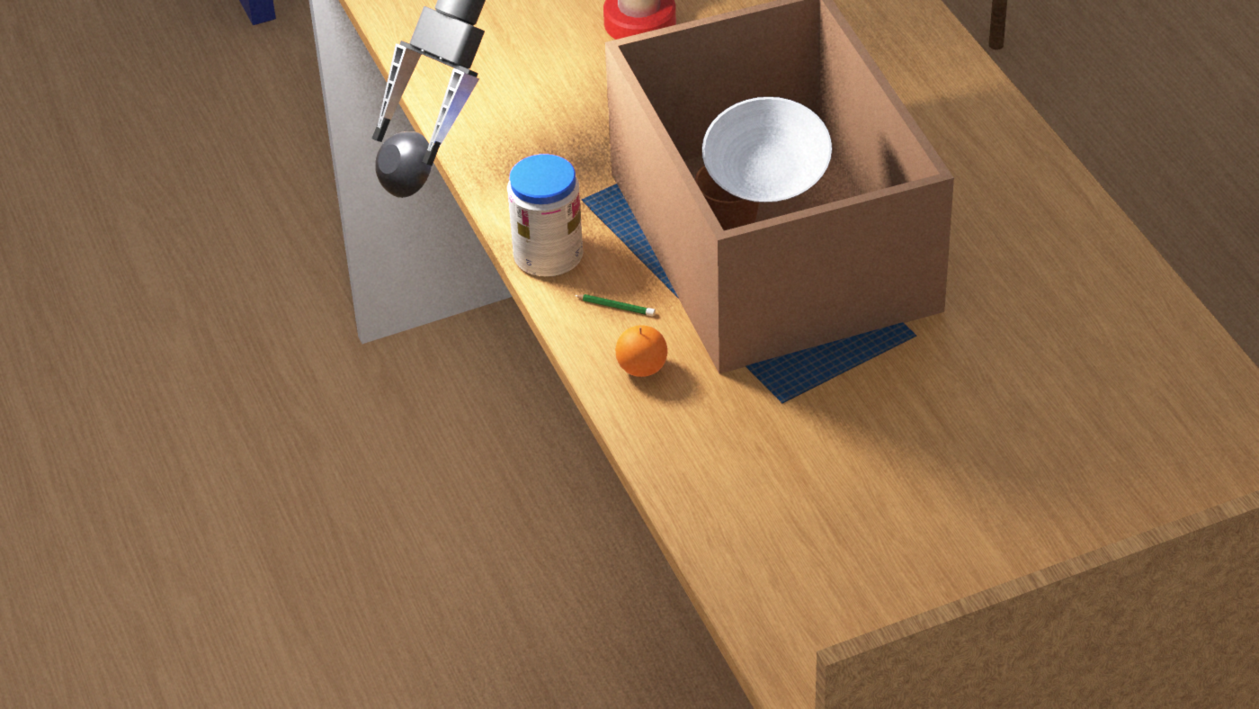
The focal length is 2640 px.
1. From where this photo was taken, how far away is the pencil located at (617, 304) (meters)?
~3.31 meters
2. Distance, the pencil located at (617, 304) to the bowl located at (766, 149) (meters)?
~0.27 meters
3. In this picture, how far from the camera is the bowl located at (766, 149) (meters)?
~3.28 meters
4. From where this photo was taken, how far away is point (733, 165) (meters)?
~3.27 meters
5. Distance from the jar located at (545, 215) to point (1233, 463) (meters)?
~0.88 meters
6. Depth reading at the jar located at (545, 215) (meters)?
~3.28 meters
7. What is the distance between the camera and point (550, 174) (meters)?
~3.29 meters
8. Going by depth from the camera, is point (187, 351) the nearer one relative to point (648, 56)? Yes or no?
no
